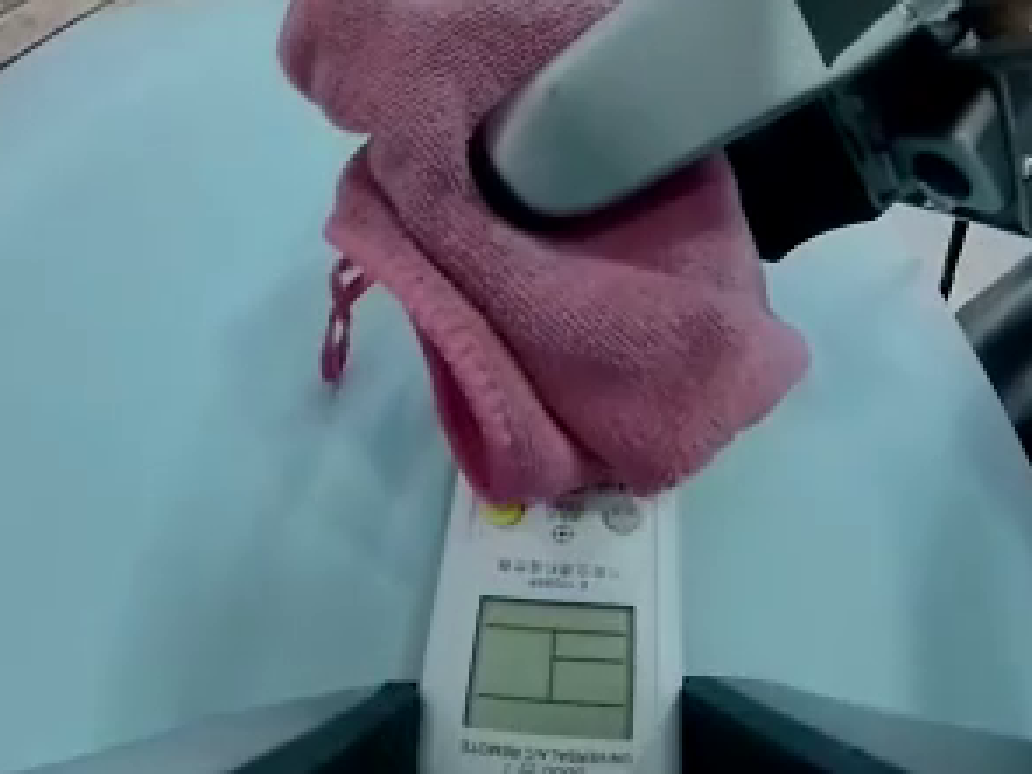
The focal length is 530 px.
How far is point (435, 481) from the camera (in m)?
0.132
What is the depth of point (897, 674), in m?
0.111
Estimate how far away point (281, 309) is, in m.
0.164
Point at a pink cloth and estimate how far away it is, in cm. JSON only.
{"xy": [610, 351], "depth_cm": 10.8}
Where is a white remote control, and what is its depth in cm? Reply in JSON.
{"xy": [554, 642], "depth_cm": 7.5}
